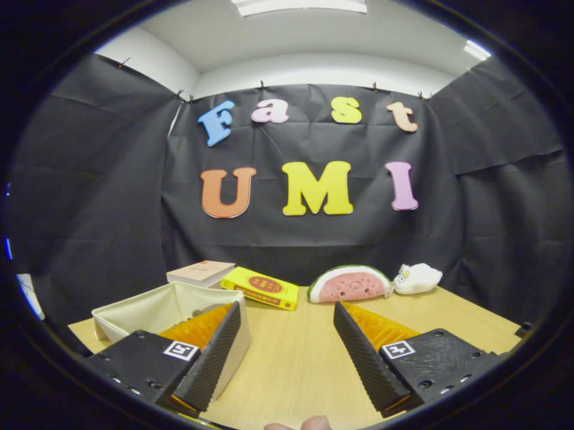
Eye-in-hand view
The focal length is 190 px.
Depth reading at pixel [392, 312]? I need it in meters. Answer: 0.452 metres
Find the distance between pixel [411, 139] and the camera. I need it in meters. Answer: 0.853 metres
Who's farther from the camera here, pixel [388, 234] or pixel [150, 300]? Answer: Pixel [388, 234]
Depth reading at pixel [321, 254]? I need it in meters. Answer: 0.886 metres
